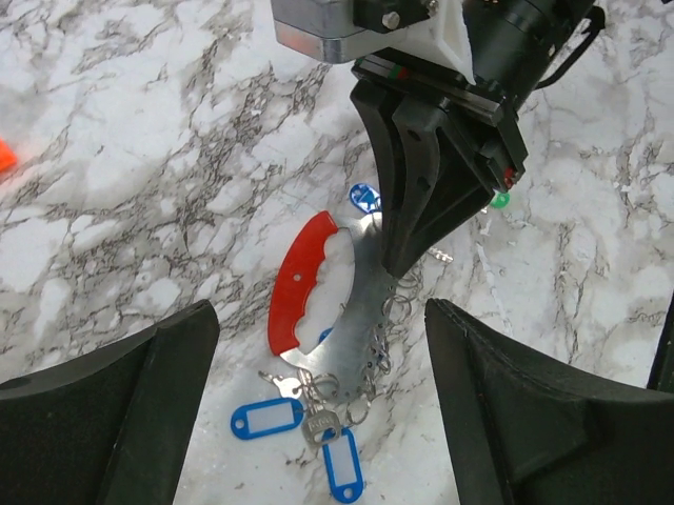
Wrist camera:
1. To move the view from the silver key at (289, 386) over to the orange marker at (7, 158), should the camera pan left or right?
left
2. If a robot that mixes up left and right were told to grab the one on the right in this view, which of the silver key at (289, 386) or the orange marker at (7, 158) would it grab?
the orange marker
